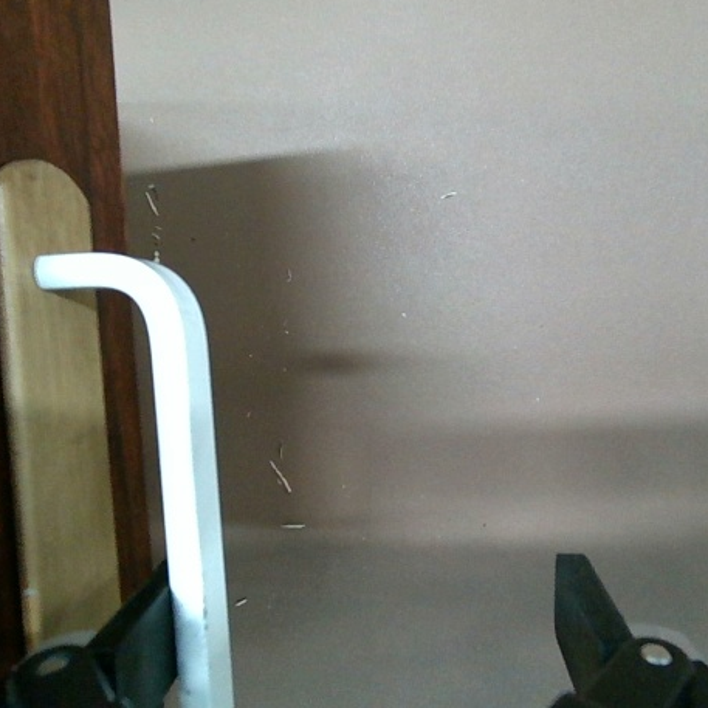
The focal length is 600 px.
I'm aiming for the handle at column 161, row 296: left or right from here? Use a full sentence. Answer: To line up with the handle at column 161, row 296, the gripper must shift left.
